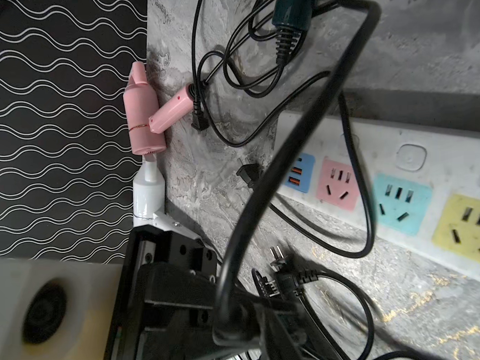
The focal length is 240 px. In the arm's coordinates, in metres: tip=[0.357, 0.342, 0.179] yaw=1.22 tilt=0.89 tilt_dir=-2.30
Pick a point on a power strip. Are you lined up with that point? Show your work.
Power strip: pixel (474, 197)
Where the gripper would land if lowered vertically: (367, 238)
Offset right in the image ≈ 0.053 m
Offset up in the image ≈ 0.039 m
Image right, in the arm's axes = (cos(yaw), sin(yaw)) = (cos(1.22), sin(1.22)) = (0.344, 0.939)
Image up, in the arm's axes = (-sin(yaw), cos(yaw)) = (-0.939, 0.344)
Move = offset right · image right + offset up · image up = 0.053 · (0.344, 0.939) + 0.039 · (-0.939, 0.344) = (-0.018, 0.063) m
Goal = tip + move = (0.357, 0.342) + (-0.018, 0.063) = (0.339, 0.405) m
Length of the move = √((-0.018)² + 0.063²) = 0.066 m
Lined up (within 0.02 m)? 0.066 ≥ 0.02, so no
